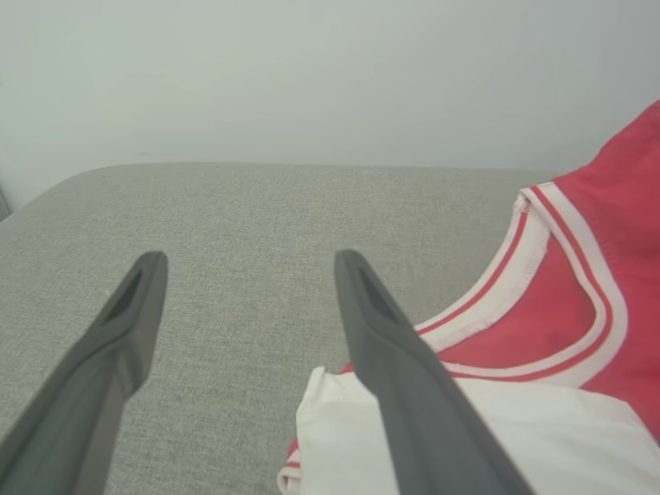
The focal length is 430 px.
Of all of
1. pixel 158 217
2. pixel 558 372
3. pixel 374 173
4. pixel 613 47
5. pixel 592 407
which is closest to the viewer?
pixel 592 407

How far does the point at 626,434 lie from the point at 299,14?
563 millimetres

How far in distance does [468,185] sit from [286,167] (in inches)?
7.49

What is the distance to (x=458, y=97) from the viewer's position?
60.8cm

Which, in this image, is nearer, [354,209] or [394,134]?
[354,209]

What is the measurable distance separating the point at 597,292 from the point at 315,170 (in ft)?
0.974

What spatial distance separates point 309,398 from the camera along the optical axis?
0.201m

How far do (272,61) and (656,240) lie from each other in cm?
51.1

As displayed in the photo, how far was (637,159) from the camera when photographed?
0.779 ft

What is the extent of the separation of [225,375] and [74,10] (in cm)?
62.8

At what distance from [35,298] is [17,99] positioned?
575 mm

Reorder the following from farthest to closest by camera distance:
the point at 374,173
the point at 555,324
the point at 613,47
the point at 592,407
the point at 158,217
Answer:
the point at 613,47 → the point at 374,173 → the point at 158,217 → the point at 555,324 → the point at 592,407

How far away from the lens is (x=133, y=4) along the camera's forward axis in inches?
21.95

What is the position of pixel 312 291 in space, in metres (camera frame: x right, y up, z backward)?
(-0.012, -0.028, -0.281)

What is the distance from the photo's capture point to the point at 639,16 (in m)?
0.543

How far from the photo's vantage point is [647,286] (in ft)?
0.745

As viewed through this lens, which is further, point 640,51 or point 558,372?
point 640,51

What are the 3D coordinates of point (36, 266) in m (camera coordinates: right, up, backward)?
(-0.234, -0.015, -0.309)

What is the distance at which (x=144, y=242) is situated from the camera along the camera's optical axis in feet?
1.077

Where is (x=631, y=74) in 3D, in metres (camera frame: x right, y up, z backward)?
(0.384, 0.221, -0.580)

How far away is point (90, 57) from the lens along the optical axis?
60.2 cm

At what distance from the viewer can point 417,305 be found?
0.893 feet

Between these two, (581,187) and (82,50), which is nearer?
(581,187)
